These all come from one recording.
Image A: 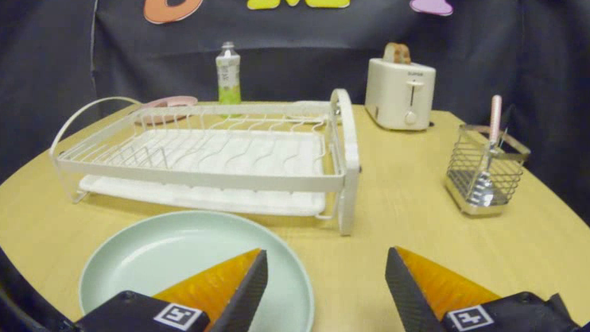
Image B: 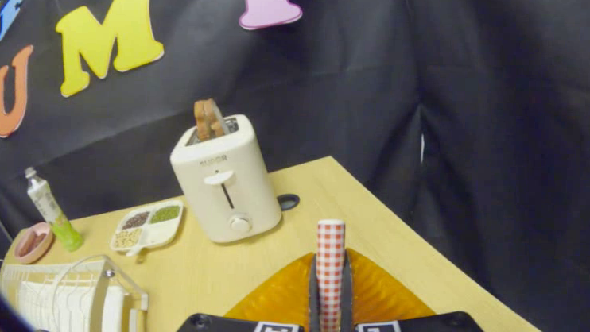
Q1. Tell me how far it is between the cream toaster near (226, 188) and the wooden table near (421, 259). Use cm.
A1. Approximately 26.9 cm

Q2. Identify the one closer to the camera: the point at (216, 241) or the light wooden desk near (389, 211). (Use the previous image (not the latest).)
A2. The point at (216, 241)

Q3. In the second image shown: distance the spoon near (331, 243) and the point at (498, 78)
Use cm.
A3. Approximately 54.8 cm

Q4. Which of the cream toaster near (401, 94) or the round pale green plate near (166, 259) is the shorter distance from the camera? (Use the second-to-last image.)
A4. The round pale green plate

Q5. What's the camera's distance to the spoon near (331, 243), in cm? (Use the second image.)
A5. Approximately 11.9 cm

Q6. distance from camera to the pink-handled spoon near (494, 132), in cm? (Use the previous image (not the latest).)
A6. Approximately 25.0 cm

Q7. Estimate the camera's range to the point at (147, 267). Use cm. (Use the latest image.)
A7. Approximately 34.9 cm

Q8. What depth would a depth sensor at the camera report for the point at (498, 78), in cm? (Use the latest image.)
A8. Approximately 38.3 cm

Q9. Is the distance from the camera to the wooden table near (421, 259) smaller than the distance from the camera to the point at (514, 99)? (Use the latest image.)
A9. Yes

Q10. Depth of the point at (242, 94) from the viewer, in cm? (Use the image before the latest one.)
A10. Approximately 84.7 cm

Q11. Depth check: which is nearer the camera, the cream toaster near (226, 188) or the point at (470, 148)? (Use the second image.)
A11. The cream toaster near (226, 188)

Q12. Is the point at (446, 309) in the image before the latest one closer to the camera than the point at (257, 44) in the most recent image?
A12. Yes

